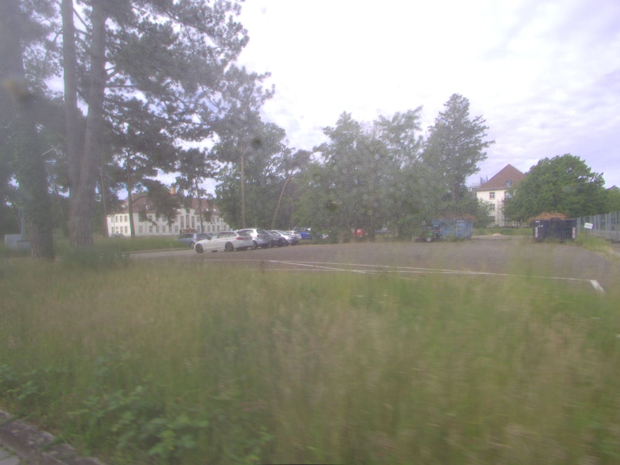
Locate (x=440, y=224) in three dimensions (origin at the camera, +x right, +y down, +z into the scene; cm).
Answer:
(1029, -57, 3038)

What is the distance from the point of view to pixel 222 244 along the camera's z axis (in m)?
26.4

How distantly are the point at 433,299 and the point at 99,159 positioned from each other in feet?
45.1

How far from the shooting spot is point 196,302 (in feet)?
17.2

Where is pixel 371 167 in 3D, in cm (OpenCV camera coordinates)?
(449, -457, 2803)

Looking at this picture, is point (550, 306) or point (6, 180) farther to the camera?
point (6, 180)

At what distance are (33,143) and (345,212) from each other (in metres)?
23.1

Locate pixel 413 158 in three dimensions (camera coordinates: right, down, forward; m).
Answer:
(7.59, -5.22, 28.15)

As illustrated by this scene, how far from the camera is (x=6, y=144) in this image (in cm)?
3945

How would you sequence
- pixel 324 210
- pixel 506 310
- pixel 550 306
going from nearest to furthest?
pixel 550 306
pixel 506 310
pixel 324 210

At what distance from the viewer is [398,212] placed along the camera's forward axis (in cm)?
2863

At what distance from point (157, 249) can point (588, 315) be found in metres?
34.2

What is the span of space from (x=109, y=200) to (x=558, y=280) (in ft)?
281

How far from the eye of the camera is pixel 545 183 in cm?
6934

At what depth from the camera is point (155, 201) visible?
3930 centimetres

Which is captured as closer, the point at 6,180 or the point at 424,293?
the point at 424,293

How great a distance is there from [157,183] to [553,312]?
44107 mm

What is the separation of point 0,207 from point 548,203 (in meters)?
75.2

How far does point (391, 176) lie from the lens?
30670mm

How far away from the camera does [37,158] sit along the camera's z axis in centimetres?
1342

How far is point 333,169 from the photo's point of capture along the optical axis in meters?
30.3

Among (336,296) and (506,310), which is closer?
(506,310)

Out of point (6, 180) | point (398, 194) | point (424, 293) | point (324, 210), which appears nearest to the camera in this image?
point (424, 293)
